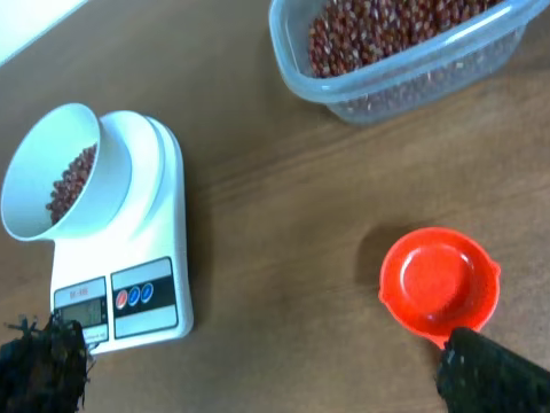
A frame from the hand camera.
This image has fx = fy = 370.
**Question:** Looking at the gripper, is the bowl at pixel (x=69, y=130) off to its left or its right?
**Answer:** I'd say left.

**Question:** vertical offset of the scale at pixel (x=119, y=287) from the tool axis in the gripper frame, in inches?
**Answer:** Move 4.8 inches down.

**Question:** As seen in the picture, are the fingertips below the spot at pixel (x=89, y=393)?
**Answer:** No.

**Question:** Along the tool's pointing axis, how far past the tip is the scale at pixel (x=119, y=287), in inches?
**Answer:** The scale at pixel (x=119, y=287): 7.3 inches.

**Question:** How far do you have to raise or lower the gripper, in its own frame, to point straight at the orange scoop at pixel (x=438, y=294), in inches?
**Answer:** Move 2.5 inches down.

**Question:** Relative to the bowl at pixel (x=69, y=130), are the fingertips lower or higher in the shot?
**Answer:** In the shot, the fingertips appear lower than the bowl at pixel (x=69, y=130).

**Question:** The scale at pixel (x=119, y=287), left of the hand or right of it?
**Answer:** Left for the scale at pixel (x=119, y=287).

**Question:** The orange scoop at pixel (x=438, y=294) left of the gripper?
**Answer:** No

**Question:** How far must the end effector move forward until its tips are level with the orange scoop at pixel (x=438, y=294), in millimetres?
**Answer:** Estimated 103 millimetres.

